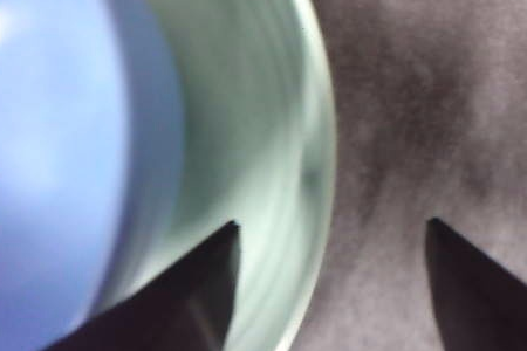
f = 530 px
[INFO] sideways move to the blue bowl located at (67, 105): 8.1 centimetres to the left
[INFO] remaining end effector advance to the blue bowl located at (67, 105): 4.7 centimetres
